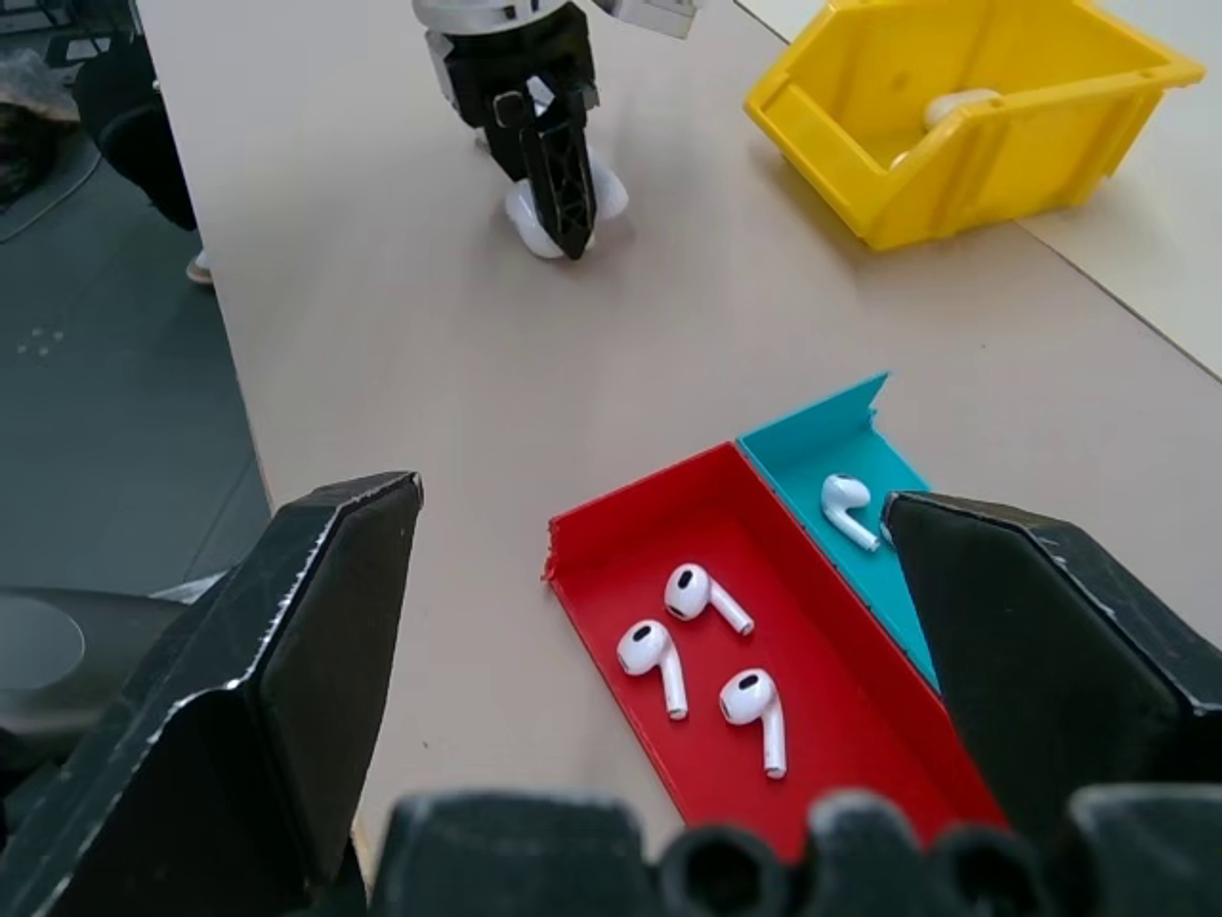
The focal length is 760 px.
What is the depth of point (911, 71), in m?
0.404
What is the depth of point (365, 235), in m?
0.367
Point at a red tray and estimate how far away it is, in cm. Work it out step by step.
Pixel: (867, 725)
Edge pixels: (644, 748), (872, 616)
Apparent size = √((872 - 644)² + (748 - 616)²) = 263 px
Real size ≈ 7.9 cm
Distance from the camera = focal length · real size / apparent size = 760 · 7.9 / 263 = 22.8 cm
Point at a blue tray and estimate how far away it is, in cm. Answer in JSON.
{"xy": [829, 438], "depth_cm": 29.2}
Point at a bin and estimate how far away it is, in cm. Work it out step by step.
Pixel: (974, 167)
Edge pixels: (758, 125), (1142, 125)
Apparent size = 1142 - 758 = 384 px
Real size ≈ 18.0 cm
Distance from the camera = focal length · real size / apparent size = 760 · 18.0 / 384 = 35.6 cm
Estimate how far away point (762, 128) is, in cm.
39.0
